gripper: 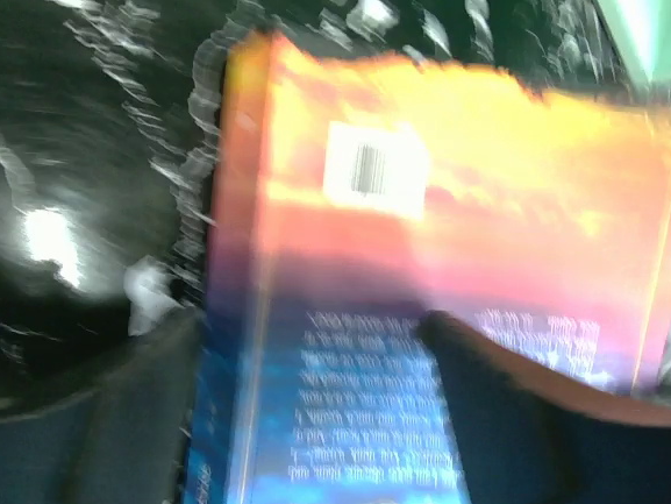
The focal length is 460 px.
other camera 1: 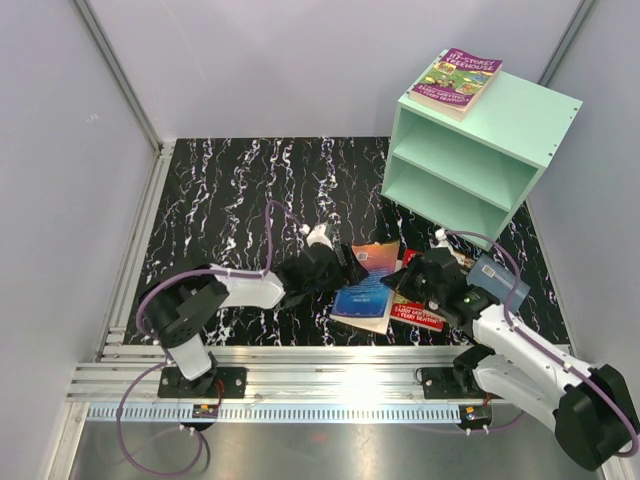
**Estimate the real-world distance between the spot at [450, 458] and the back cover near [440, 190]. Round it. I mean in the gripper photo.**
3 inches

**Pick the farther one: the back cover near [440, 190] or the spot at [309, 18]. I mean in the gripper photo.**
The spot at [309, 18]

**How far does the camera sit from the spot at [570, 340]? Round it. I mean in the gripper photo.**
6 inches

